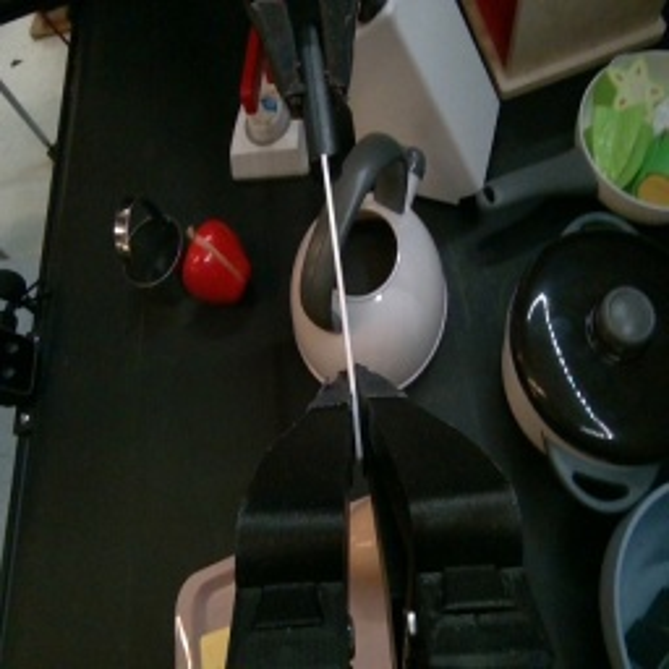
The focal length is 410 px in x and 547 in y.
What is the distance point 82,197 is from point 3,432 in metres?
0.192

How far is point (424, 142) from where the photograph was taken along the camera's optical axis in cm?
31.8

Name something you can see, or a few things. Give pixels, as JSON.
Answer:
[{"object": "kettle", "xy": [367, 288]}]

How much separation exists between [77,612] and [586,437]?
33.8cm

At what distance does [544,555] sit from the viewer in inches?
9.97

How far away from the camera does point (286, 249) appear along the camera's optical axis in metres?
0.365

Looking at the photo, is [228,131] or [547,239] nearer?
[547,239]

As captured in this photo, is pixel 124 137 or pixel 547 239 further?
pixel 124 137

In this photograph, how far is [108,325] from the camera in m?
0.367

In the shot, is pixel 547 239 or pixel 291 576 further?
pixel 547 239

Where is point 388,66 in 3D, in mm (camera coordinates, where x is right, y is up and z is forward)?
(36, 140, 288)

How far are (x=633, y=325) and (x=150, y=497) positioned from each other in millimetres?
323

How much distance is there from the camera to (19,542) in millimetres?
309

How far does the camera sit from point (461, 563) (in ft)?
0.231

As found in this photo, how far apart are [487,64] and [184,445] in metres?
0.377

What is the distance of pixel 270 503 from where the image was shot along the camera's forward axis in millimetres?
73

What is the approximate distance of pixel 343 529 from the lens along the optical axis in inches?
2.78

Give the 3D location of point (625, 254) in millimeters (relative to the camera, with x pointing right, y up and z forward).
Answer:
(168, 34, 237)
